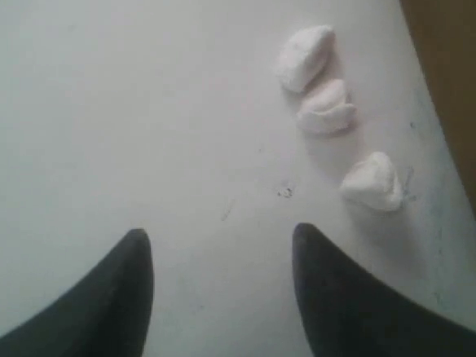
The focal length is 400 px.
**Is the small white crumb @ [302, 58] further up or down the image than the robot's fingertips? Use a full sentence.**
In the image, the small white crumb @ [302, 58] appears further up.

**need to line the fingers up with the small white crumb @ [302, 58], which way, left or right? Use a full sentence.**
In the photo, the small white crumb @ [302, 58] is found to the right of the gripper.

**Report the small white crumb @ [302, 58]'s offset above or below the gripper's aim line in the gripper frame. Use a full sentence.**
In gripper coordinates, the vertical correction needed to align with the small white crumb @ [302, 58] is 0.053 meters up.

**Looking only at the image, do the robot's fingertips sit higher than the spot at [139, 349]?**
Yes.

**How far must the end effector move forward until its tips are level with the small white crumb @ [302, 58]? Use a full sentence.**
The fingertips would come level with the small white crumb @ [302, 58] after a forward move of 0.055 meters.

